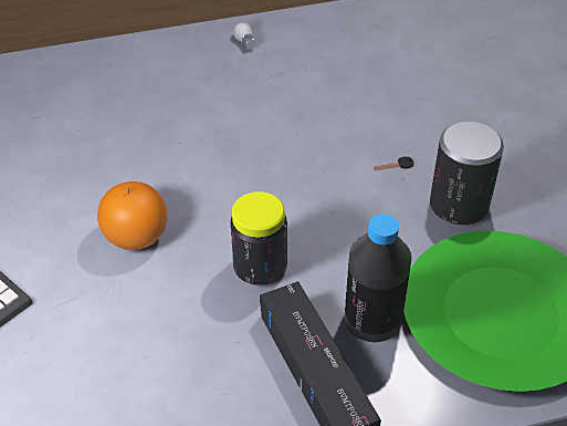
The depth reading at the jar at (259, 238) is 99 cm.
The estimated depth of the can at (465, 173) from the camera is 105 cm.
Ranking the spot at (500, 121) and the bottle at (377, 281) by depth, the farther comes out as the spot at (500, 121).
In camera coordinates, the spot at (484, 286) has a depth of 105 cm.
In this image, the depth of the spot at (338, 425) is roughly 88 cm.
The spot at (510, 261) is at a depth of 107 cm.
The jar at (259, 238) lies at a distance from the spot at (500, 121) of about 44 cm.
